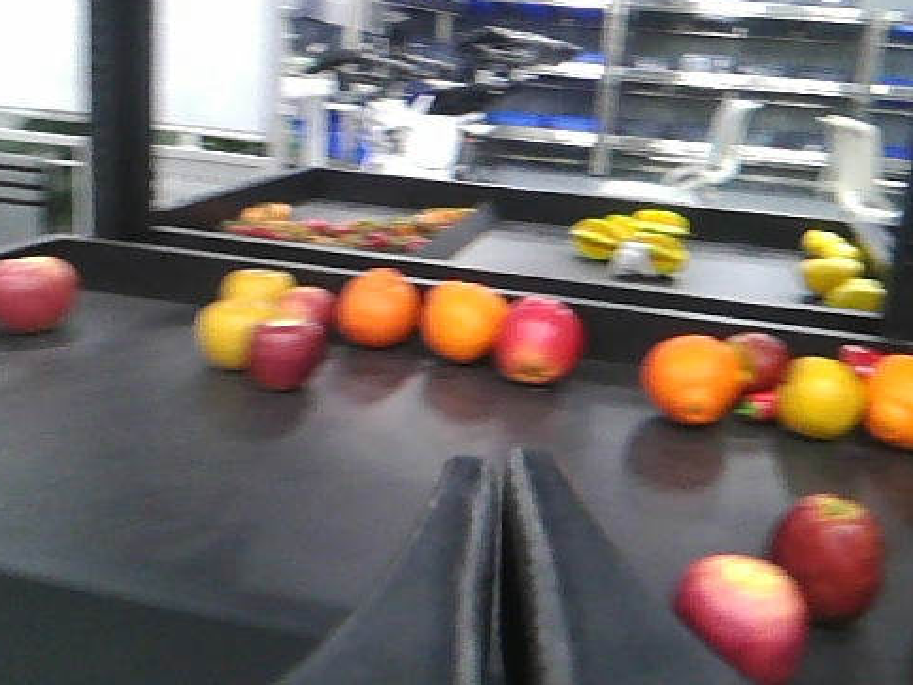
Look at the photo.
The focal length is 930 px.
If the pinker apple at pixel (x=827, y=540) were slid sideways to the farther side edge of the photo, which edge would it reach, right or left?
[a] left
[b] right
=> a
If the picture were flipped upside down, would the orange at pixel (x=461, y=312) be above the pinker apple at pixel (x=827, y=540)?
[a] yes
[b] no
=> b
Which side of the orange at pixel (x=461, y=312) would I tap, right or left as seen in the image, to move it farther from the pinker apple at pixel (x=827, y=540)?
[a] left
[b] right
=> b
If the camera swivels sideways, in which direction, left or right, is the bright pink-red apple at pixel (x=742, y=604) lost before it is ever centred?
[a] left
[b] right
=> a
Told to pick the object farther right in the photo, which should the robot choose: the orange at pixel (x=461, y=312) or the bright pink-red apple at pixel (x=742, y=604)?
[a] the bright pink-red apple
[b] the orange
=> a
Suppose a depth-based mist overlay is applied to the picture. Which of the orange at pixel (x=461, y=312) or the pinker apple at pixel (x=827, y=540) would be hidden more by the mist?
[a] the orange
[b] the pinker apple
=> a
